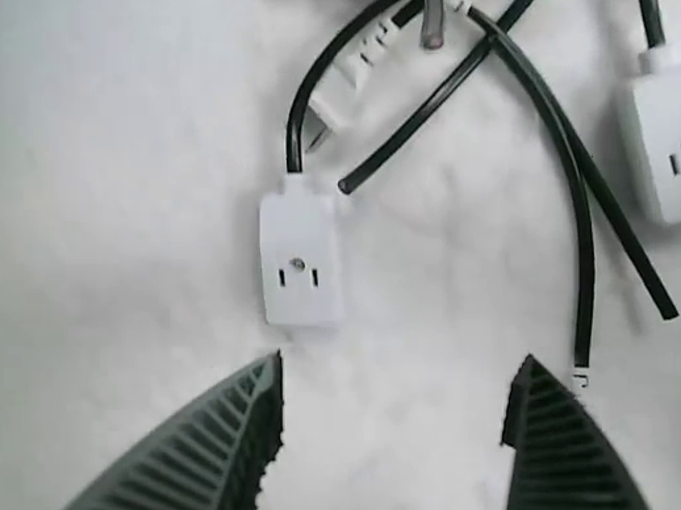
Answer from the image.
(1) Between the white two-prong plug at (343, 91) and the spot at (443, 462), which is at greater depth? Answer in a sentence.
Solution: As for the white two-prong plug at (343, 91) and the spot at (443, 462), the farther away is the spot at (443, 462).
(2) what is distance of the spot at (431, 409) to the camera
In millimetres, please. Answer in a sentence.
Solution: The estimated depth of the spot at (431, 409) from the camera is 240 mm.
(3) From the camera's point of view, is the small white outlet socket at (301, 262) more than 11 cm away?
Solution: yes
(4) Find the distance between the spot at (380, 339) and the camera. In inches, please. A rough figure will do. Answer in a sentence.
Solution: The spot at (380, 339) is at a depth of 9 in.
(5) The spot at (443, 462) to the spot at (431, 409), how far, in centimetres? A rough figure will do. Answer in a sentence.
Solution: The 3D distance between the spot at (443, 462) and the spot at (431, 409) comes to 2 cm.
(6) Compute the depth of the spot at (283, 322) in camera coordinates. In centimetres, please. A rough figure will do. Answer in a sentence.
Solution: Seen from the camera, the spot at (283, 322) lies at a depth of 22 cm.
